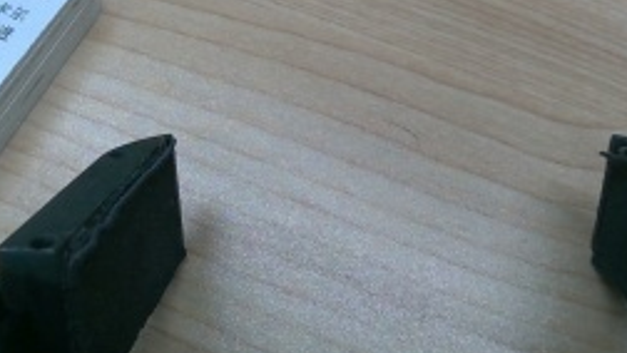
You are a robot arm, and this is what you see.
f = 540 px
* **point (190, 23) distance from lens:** 12.7 cm.
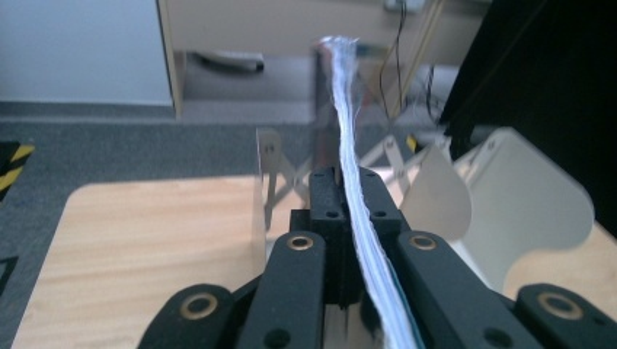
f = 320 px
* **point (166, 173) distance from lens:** 128.3 cm.
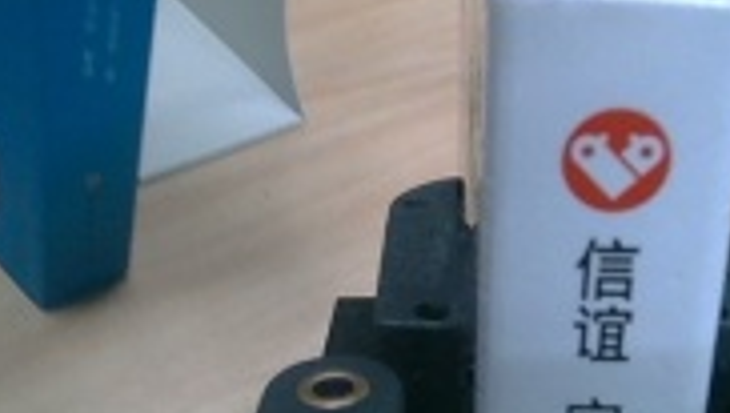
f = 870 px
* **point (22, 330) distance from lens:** 25.1 cm.
